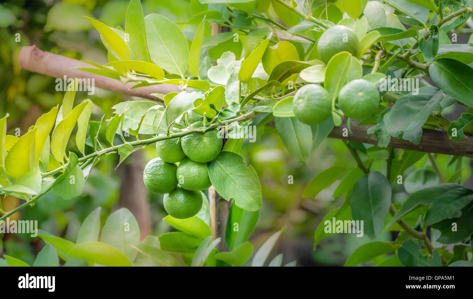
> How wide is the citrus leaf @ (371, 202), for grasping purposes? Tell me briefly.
Looks like 5.0 centimetres.
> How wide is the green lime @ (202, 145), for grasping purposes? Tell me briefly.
Looks like 3.8 centimetres.
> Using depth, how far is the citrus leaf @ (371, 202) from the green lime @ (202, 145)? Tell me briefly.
~26.2 centimetres
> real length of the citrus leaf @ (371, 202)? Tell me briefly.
About 8.1 centimetres, I think.
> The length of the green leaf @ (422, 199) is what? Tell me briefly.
Probably 9.9 centimetres.
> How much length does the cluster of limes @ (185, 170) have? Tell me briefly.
9.6 centimetres end to end.
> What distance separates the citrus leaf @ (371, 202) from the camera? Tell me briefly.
Approximately 60.3 centimetres.
